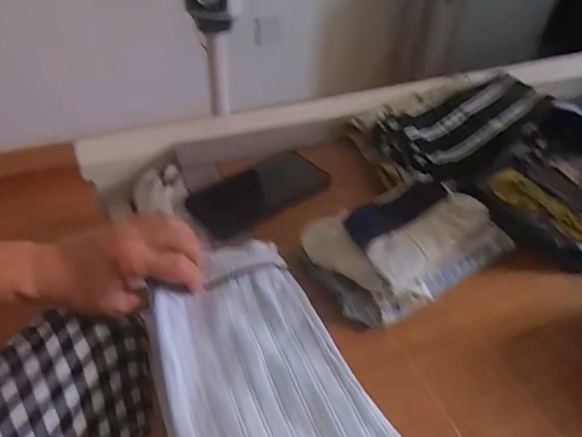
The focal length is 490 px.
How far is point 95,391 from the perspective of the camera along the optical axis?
1.304 feet

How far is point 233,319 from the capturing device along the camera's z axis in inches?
16.28

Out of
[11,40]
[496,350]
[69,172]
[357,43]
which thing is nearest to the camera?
[496,350]

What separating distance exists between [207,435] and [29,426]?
0.136 m

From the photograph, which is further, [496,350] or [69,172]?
[69,172]

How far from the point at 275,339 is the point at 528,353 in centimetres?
22.6

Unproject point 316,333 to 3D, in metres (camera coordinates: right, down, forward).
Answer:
(0.021, 0.097, 0.412)

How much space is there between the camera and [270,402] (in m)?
0.371

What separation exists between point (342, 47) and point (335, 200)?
0.860 m

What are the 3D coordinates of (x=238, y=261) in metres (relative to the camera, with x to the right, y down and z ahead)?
(-0.048, 0.040, 0.449)

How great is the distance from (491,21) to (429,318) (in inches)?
43.78

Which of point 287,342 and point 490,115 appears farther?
point 490,115

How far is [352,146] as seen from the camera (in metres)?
0.642

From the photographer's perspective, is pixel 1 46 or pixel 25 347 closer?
pixel 25 347

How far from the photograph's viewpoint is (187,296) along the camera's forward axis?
422 millimetres

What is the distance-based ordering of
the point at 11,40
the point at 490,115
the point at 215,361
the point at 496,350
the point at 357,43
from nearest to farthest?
the point at 215,361
the point at 496,350
the point at 490,115
the point at 11,40
the point at 357,43

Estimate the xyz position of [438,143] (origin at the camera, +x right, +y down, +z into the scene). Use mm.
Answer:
(181, -92, 597)

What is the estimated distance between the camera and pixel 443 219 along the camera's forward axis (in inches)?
18.31

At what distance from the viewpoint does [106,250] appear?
1.252 ft

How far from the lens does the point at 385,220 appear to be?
0.452 metres

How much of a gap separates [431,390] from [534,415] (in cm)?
8.2

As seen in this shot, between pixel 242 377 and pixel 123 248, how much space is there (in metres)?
0.138

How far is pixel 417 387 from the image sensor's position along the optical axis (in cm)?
40.3
